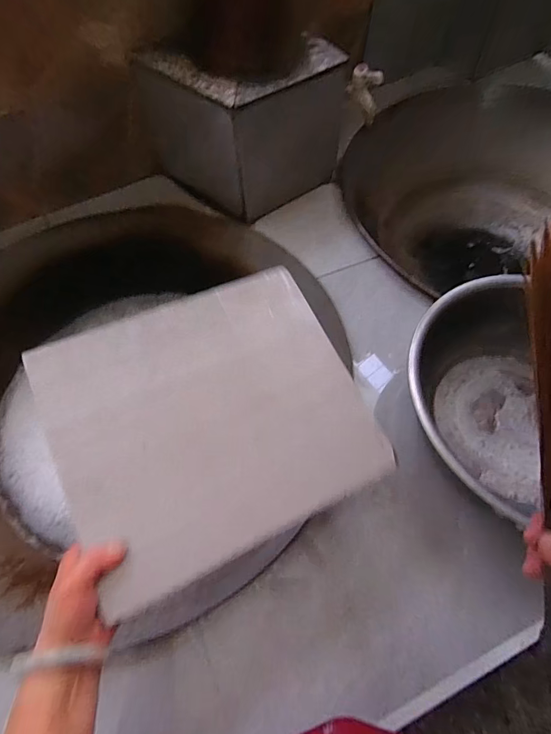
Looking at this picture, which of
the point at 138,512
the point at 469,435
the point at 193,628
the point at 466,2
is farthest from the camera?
the point at 466,2

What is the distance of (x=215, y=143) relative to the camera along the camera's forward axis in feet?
2.297

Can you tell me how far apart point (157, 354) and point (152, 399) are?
0.052 meters

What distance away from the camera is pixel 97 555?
330 mm

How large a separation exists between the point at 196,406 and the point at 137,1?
0.751 m

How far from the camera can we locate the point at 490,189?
3.708 ft

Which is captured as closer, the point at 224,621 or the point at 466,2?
the point at 224,621

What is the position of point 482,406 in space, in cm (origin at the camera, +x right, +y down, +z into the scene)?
(32.5, 6.2, 60.2)

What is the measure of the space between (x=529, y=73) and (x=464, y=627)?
162.0 centimetres

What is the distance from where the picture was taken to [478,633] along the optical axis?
0.458m

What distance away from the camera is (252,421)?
16.68 inches

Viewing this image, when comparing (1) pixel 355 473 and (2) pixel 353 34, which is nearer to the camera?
(1) pixel 355 473

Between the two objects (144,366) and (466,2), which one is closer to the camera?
(144,366)

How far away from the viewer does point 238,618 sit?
453 millimetres

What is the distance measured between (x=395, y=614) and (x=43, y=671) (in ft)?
1.230

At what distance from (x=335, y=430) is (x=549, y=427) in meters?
0.195

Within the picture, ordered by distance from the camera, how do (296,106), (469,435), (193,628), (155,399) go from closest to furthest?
1. (155,399)
2. (193,628)
3. (469,435)
4. (296,106)

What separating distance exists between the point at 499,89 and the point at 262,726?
57.14 inches

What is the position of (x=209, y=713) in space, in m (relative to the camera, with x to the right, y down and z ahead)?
(-0.070, 0.372, 0.411)

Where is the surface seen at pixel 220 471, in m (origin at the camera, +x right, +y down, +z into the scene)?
(-0.057, 0.110, 0.404)

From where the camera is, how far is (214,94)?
2.077ft

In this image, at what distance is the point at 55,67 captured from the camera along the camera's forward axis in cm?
66.3

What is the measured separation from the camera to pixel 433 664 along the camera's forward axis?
1.453 feet
